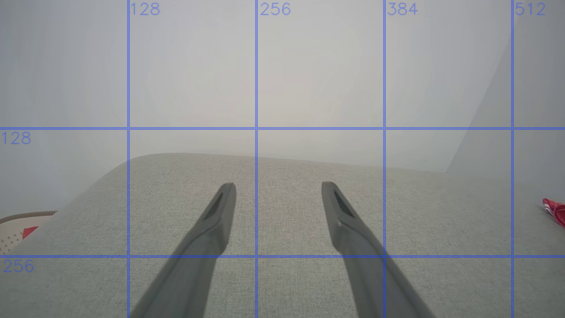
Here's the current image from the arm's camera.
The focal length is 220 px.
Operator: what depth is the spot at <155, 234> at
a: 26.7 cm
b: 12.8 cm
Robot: a: 26.7 cm
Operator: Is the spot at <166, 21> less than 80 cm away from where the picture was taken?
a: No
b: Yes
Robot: b: Yes
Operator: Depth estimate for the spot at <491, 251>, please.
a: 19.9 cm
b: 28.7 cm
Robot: b: 28.7 cm
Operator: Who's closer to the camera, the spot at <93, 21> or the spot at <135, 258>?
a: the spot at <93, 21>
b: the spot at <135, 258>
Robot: b: the spot at <135, 258>
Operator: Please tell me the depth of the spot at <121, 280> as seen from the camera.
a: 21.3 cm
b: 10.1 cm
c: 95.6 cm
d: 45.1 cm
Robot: a: 21.3 cm
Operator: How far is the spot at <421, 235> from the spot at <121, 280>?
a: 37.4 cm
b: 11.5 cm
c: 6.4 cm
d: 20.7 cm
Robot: a: 37.4 cm
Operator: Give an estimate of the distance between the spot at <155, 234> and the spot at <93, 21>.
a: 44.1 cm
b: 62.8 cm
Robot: b: 62.8 cm
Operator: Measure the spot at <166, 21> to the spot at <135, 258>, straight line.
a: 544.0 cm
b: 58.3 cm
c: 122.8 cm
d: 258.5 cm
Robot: b: 58.3 cm
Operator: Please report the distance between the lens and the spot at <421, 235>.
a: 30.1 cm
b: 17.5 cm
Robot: a: 30.1 cm
